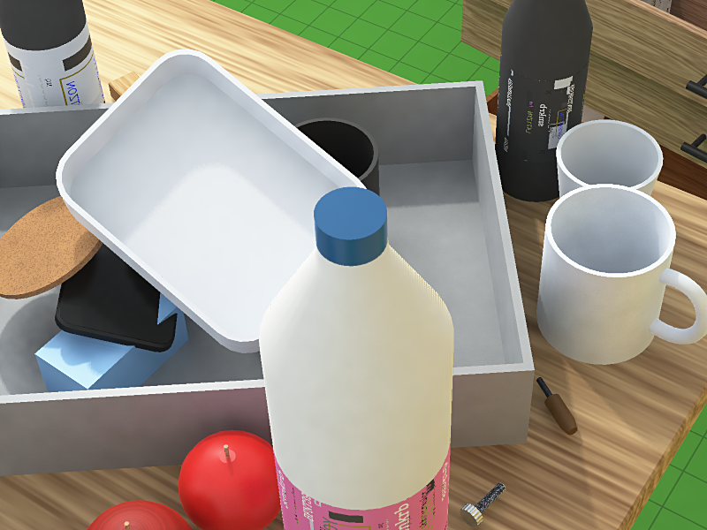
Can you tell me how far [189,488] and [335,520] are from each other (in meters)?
0.15

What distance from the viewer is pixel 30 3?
91.0cm

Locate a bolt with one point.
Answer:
[476, 511]

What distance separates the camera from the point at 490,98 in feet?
6.42

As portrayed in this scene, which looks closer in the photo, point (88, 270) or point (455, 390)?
point (455, 390)

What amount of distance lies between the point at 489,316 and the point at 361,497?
30.3 cm

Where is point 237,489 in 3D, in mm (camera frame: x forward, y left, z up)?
(762, 66, -128)

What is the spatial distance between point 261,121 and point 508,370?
0.23 metres

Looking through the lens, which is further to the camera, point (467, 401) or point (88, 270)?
point (88, 270)

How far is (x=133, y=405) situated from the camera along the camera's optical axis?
31.11 inches

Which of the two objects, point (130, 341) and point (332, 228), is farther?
point (130, 341)

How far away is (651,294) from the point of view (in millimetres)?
840

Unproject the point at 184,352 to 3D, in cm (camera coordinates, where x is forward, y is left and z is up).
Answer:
(89.4, 11.3, -5.8)

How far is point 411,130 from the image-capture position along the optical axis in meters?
0.98

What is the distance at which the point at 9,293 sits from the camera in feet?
2.81

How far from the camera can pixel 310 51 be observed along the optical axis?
43.47 inches

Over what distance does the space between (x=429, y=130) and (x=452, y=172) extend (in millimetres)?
38

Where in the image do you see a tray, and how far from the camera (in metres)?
(201, 192), 0.858 metres

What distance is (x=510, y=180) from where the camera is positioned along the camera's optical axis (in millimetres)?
975
